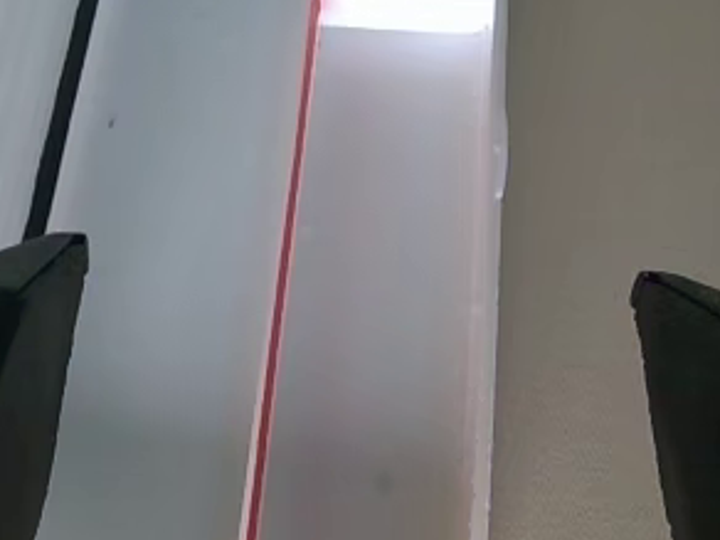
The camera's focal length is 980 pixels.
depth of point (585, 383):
0.174 meters
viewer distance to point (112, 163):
0.184 meters
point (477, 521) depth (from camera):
0.158 meters
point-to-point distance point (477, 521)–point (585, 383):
0.033 meters
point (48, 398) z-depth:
0.103 meters
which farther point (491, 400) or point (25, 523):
point (491, 400)
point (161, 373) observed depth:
0.169 meters
